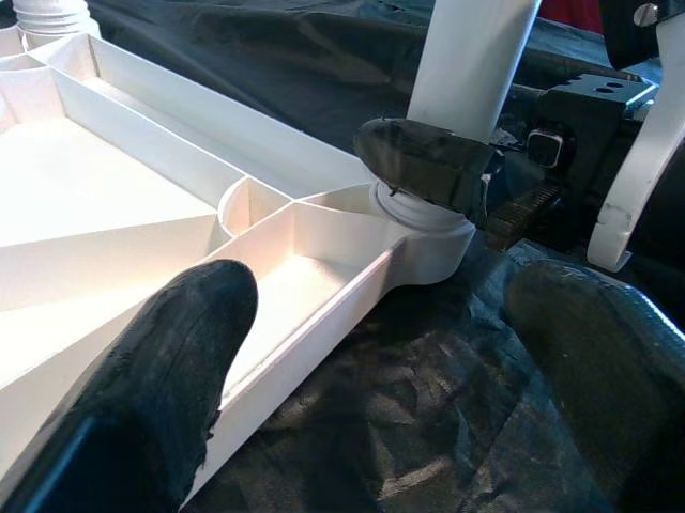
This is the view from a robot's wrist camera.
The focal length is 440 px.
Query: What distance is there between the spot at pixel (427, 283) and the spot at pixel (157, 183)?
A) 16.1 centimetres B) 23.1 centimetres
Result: A) 16.1 centimetres
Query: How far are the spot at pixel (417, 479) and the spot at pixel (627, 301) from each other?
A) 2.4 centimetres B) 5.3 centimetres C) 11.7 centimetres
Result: C) 11.7 centimetres
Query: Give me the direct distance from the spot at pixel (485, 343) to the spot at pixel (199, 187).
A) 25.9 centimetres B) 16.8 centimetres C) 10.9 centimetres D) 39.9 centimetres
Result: B) 16.8 centimetres
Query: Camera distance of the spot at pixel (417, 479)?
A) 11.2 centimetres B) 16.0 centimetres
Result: B) 16.0 centimetres
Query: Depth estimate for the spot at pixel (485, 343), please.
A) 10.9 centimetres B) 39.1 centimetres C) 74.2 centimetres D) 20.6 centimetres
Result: D) 20.6 centimetres
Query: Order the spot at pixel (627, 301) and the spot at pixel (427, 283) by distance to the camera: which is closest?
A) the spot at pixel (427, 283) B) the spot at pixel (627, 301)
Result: B) the spot at pixel (627, 301)
